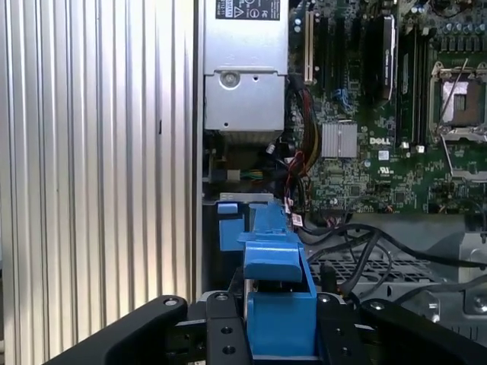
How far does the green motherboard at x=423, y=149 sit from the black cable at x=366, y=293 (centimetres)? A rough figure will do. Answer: Estimated: 19 cm.
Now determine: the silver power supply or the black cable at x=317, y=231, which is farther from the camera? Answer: The farther one is the black cable.
